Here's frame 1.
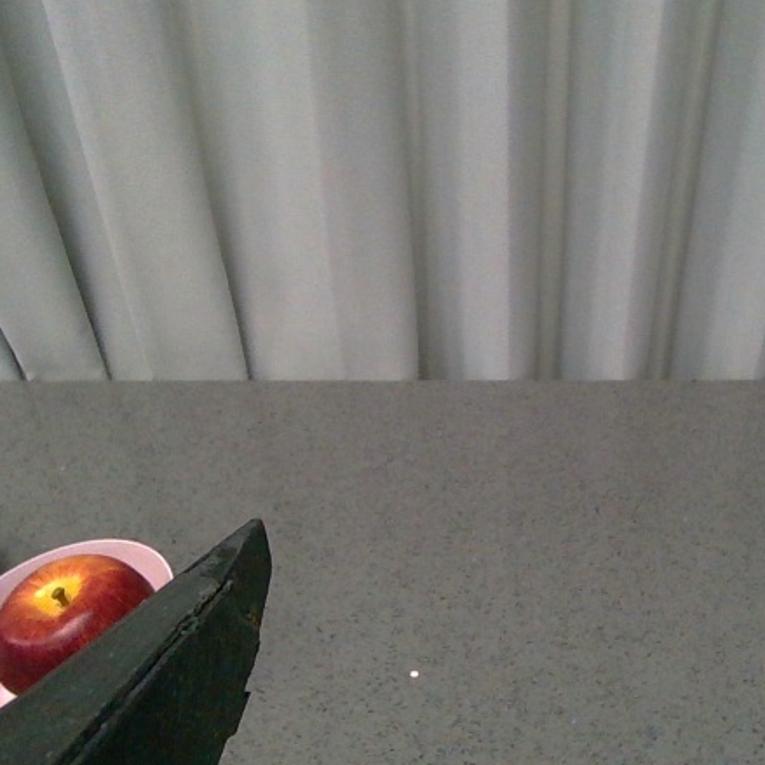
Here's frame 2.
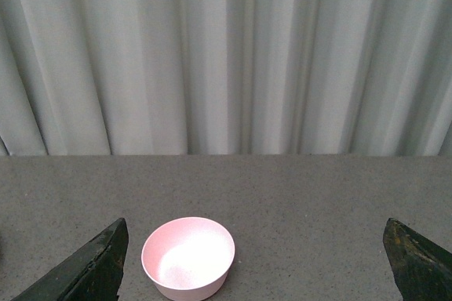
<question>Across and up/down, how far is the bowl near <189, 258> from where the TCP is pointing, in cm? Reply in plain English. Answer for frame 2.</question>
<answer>Just 5.7 centimeters to the left and 27.3 centimeters down.</answer>
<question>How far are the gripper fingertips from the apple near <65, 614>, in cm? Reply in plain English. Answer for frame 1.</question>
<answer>The fingertips are 34.7 centimeters from the apple near <65, 614>.</answer>
